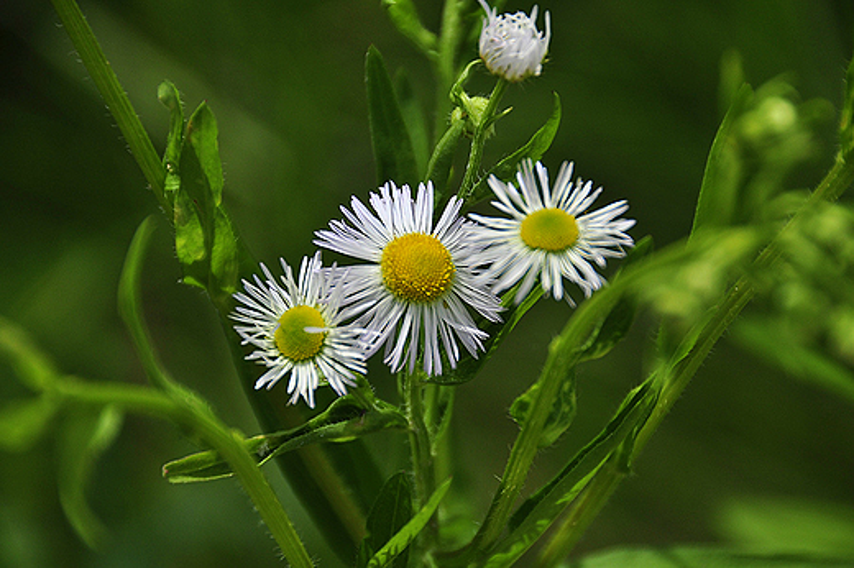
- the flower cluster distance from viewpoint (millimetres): 117
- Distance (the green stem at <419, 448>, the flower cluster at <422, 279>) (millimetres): 17
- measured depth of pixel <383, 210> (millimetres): 120
